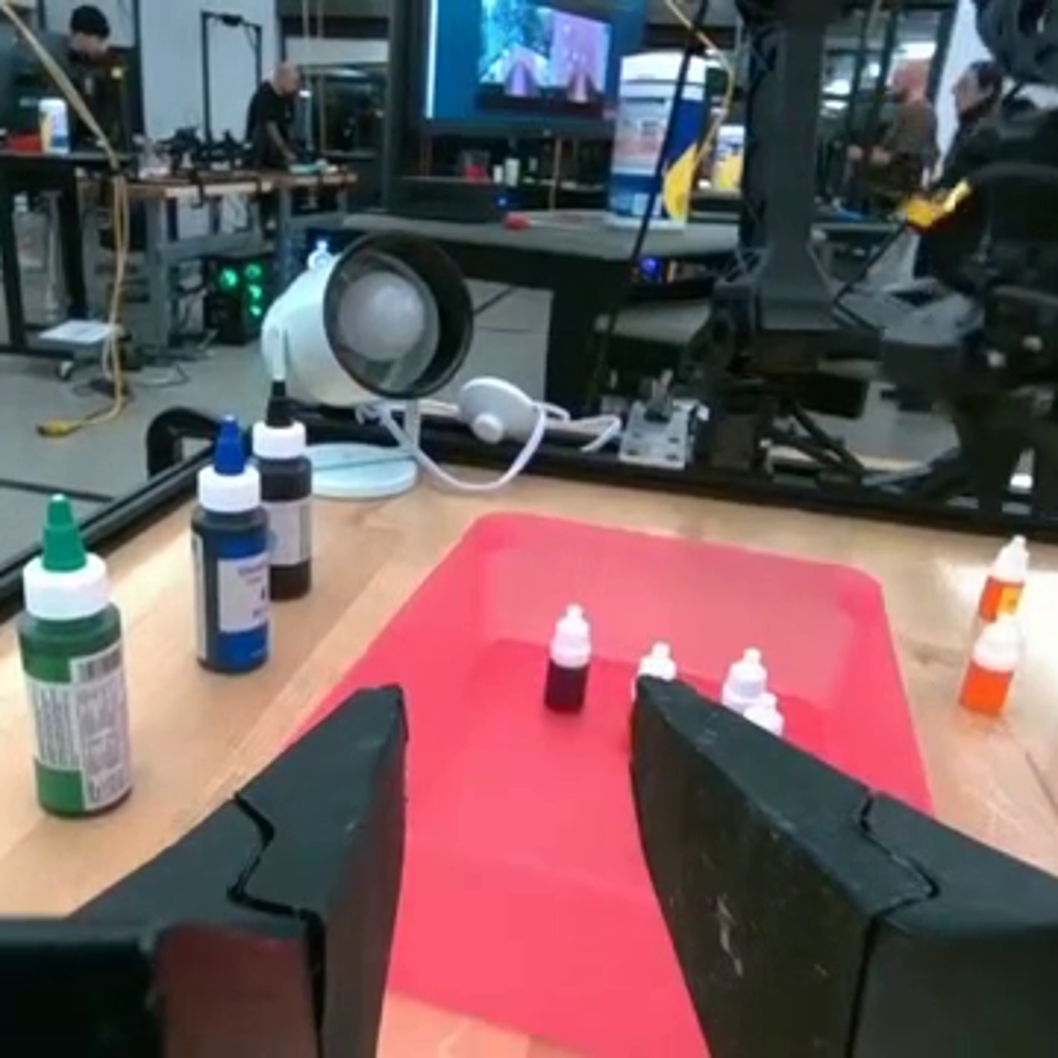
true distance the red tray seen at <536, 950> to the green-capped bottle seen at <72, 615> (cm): 18.2
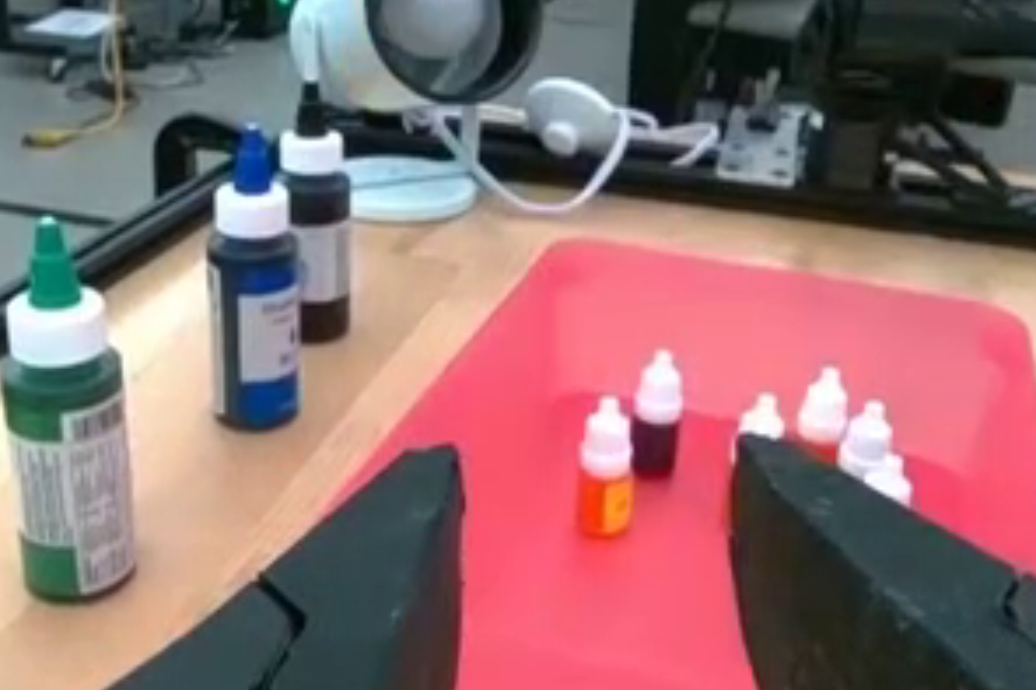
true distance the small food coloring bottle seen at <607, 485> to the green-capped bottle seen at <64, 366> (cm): 17.6
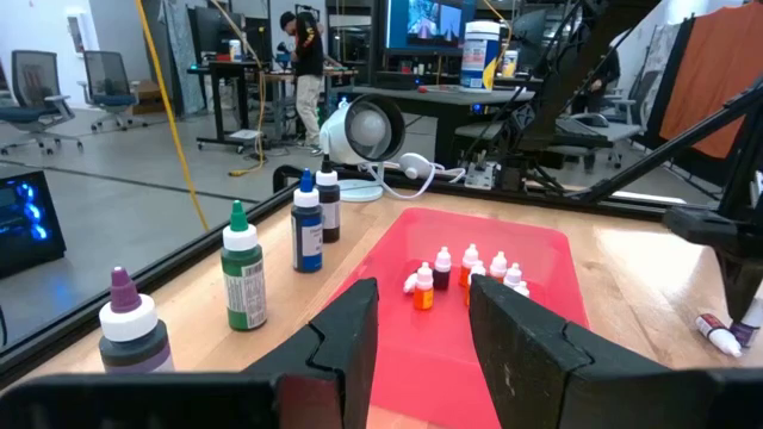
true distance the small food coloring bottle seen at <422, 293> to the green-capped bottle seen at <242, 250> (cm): 17.4
